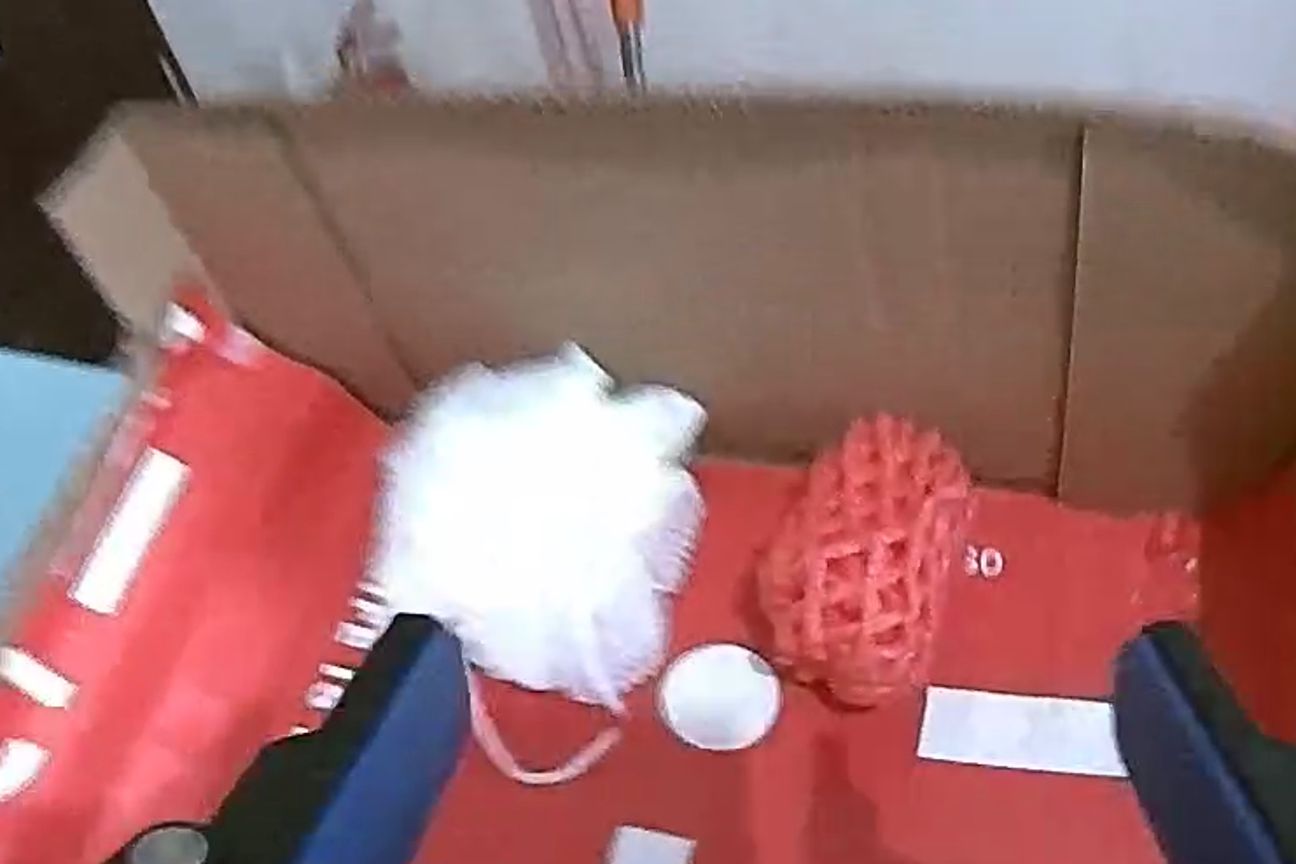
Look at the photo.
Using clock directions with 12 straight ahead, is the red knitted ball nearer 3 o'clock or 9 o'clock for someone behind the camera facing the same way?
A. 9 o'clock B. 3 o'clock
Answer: B. 3 o'clock
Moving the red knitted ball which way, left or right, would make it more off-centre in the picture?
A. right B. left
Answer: A. right
